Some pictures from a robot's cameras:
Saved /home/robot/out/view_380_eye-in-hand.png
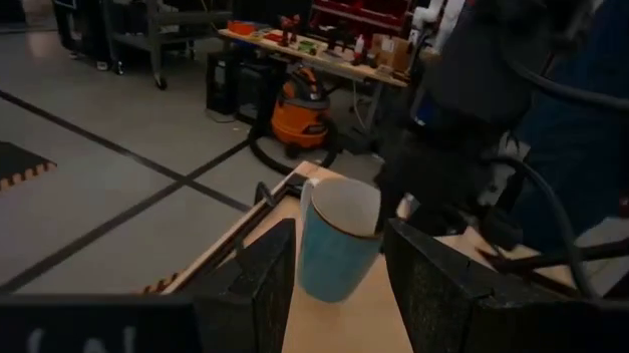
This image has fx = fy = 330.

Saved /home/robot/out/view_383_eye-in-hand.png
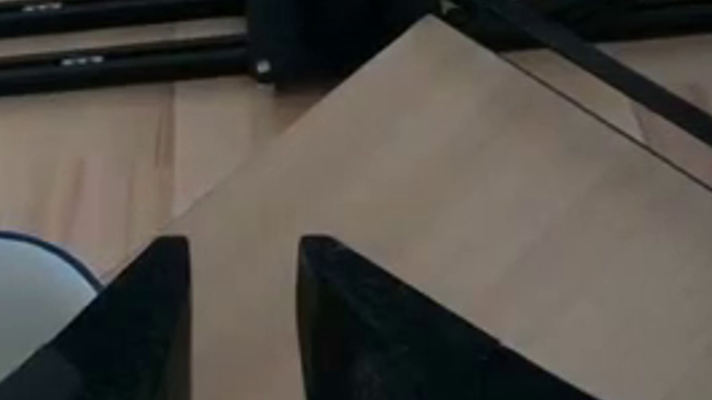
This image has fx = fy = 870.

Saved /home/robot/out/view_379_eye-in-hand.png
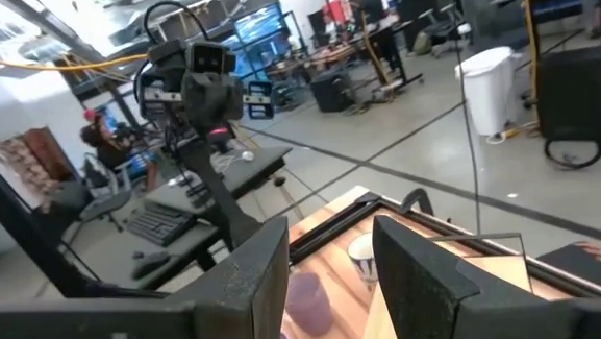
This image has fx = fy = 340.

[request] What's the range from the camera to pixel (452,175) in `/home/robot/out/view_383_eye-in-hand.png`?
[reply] approx. 361 millimeters
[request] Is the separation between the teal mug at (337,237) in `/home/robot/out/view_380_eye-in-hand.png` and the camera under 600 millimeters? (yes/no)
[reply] yes
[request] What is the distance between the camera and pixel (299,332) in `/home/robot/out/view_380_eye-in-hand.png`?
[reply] approx. 373 millimeters
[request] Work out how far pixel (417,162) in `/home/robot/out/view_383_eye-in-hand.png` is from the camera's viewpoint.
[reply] approx. 364 millimeters
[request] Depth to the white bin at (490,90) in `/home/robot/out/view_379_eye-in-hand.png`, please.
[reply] approx. 2626 millimeters
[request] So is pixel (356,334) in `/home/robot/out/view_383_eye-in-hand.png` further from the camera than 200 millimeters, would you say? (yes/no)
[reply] no
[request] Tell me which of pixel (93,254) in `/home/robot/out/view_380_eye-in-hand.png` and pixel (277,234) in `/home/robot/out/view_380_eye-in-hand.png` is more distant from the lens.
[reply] pixel (93,254) in `/home/robot/out/view_380_eye-in-hand.png`
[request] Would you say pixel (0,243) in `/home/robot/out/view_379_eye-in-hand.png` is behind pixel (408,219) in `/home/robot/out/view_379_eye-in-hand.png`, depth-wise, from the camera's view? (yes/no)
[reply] yes
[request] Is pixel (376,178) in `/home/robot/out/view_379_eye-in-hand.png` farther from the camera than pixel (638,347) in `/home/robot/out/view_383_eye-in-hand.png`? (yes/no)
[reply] yes
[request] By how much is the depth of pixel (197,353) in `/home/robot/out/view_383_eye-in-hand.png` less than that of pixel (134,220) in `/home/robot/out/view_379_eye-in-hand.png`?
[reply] 1119 millimeters
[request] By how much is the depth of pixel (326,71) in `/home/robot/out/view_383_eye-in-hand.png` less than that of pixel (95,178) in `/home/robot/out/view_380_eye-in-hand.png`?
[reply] 1471 millimeters
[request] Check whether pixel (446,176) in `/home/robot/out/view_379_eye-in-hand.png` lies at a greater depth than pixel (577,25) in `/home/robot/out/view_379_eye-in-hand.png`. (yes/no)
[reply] no
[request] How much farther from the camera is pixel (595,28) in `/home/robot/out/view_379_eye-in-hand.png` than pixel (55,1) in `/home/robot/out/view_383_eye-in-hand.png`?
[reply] 3061 millimeters
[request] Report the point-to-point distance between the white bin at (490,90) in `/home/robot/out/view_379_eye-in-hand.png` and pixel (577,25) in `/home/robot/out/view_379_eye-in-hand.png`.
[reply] approx. 2601 millimeters
